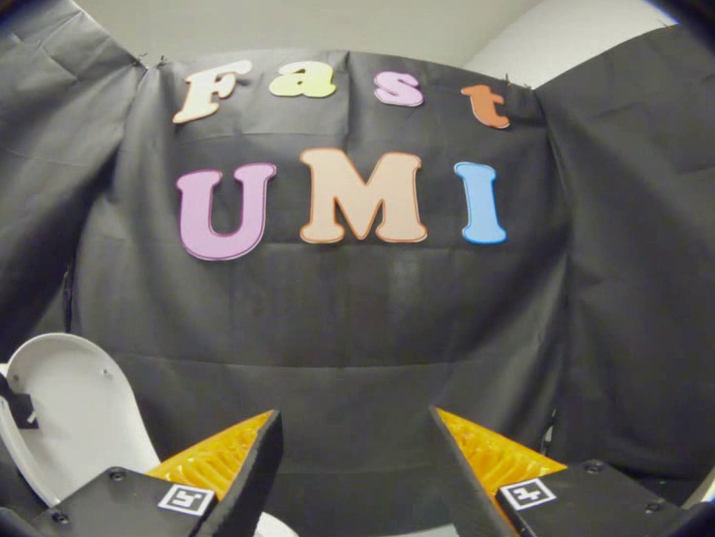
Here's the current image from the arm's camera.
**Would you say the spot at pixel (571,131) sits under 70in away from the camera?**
yes

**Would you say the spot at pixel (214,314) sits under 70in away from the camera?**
yes

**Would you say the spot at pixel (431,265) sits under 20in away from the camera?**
no

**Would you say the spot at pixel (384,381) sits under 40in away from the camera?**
yes

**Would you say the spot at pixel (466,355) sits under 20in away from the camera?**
no

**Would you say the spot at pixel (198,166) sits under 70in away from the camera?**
yes

